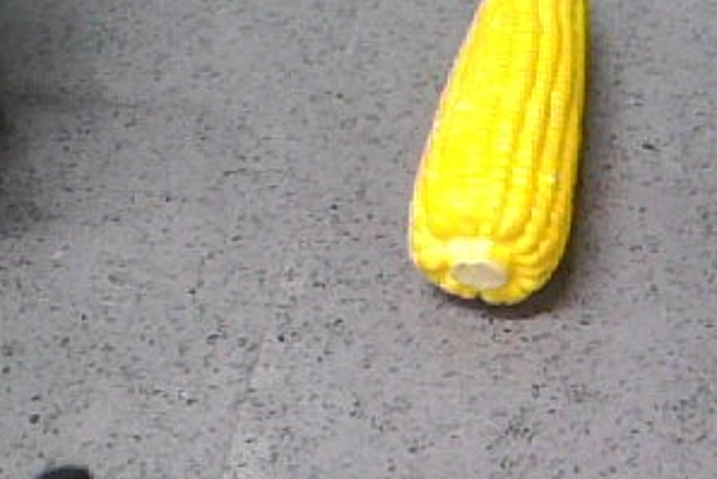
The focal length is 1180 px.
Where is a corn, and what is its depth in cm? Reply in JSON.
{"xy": [489, 220], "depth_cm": 35.6}
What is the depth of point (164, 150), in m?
0.445
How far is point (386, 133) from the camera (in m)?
0.448
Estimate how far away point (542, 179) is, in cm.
36.9
